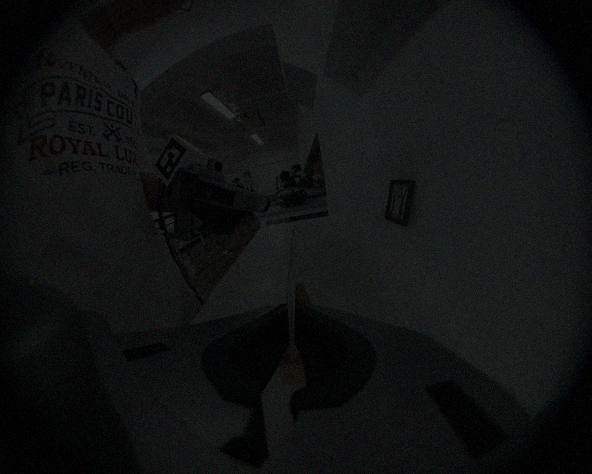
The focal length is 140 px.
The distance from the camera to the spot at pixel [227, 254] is 229 centimeters.
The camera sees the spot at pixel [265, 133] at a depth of 413 centimeters.
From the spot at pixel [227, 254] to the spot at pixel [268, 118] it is 379 centimeters.
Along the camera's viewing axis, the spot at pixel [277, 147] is 431 centimeters out.
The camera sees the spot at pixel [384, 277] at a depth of 24 centimeters.
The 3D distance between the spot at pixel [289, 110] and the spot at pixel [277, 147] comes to 139 centimeters.
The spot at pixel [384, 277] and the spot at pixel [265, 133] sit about 541 centimeters from each other.
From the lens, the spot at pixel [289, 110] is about 306 centimeters away.
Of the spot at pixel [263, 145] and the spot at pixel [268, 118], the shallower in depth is the spot at pixel [268, 118].
